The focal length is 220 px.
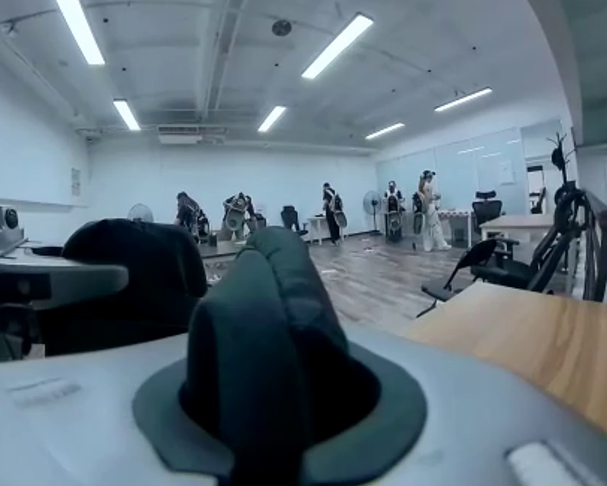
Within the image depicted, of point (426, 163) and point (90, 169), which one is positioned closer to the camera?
point (90, 169)

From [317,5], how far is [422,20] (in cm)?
165.4

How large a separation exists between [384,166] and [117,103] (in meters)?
6.619

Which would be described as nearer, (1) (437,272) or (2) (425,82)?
(1) (437,272)

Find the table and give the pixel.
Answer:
[582, 368]

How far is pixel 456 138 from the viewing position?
458.5 cm

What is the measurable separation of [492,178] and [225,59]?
5.831 meters

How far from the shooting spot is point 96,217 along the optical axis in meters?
4.052

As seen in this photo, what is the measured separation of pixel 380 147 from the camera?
6.315 meters

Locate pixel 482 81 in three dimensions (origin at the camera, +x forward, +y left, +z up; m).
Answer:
(3.574, -4.148, 3.395)

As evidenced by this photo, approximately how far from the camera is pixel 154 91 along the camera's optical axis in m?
3.070

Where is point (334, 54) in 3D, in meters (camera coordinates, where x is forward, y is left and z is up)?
(2.038, -0.397, 2.127)

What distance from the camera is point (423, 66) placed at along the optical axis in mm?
3427

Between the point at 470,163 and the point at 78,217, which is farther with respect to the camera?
the point at 470,163

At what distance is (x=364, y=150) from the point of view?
20.443ft

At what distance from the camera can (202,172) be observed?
16.498ft

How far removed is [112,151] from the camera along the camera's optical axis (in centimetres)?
400.7

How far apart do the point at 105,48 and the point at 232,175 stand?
3.862 meters
